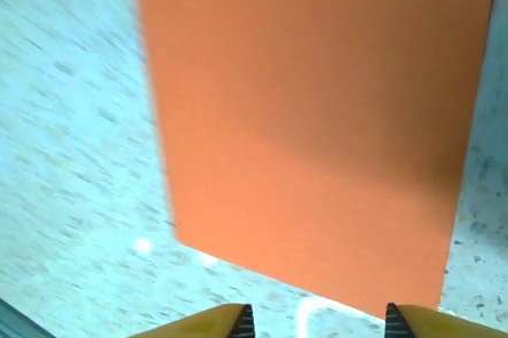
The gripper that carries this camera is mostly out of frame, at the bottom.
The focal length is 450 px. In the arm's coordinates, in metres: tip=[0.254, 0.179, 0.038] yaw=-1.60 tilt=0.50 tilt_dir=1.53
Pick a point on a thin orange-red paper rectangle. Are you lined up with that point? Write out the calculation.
Thin orange-red paper rectangle: pixel (312, 75)
Spot straight below the gripper: (380, 240)
Offset right in the picture: about -0.019 m
Offset up in the picture: about 0.042 m
Picture right, in the arm's axes = (cos(yaw), sin(yaw)) = (cos(-1.60), sin(-1.60)) = (-0.029, -1.000)
Picture up, in the arm's axes = (-sin(yaw), cos(yaw)) = (1.000, -0.029)
Move = offset right * picture right + offset up * picture up = -0.019 * (-0.029, -1.000) + 0.042 * (1.000, -0.029) = (0.043, 0.018) m
Target = tip + move = (0.254, 0.179) + (0.043, 0.018) = (0.297, 0.197) m
Length of the move = sqrt(0.043^2 + 0.018^2) = 0.047 m
Lined up (within 0.02 m)? 0.047 >= 0.02, so no
